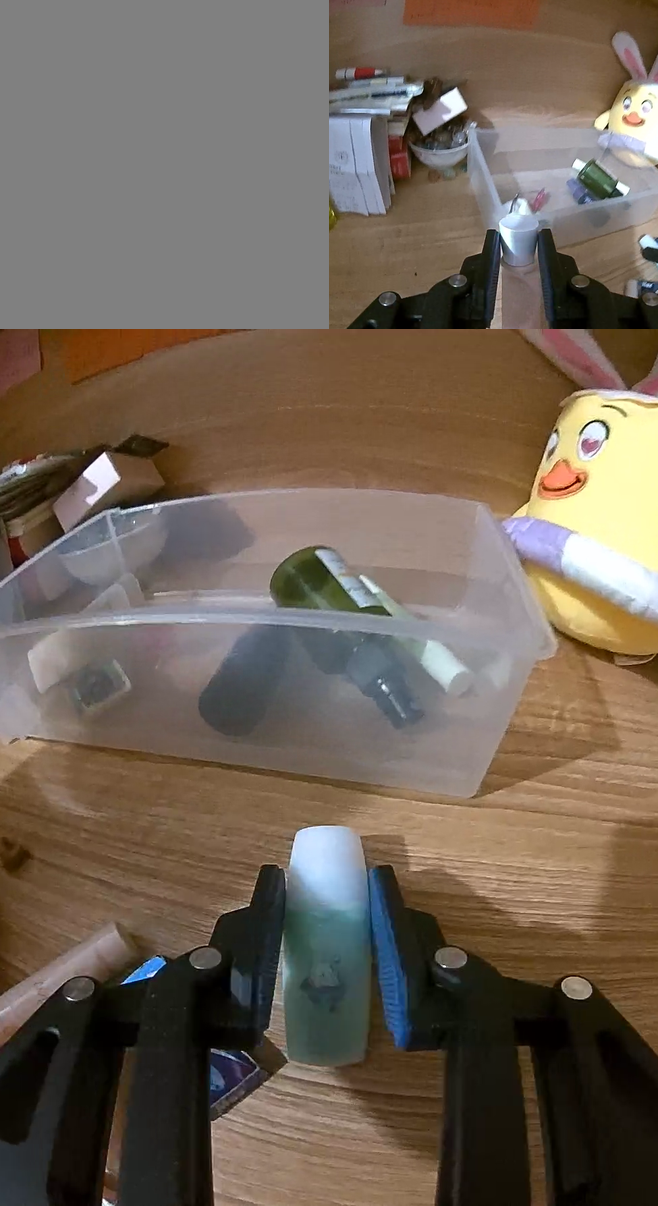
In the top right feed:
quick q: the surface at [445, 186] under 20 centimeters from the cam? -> No.
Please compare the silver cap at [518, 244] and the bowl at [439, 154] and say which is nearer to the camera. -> The silver cap.
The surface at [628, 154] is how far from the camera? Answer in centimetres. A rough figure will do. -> 34 centimeters.
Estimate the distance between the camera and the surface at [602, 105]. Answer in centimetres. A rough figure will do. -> 47 centimeters.
